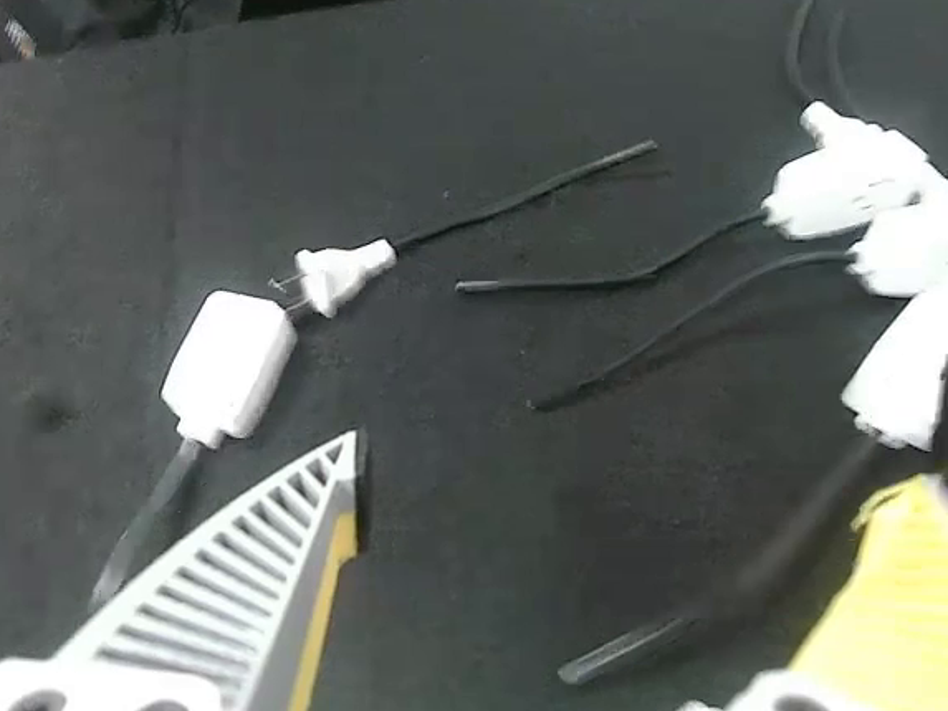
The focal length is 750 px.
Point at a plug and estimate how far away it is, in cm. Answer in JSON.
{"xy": [237, 348], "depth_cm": 28.9}
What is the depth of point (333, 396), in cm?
28.9
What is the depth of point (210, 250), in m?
0.343
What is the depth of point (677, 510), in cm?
24.9
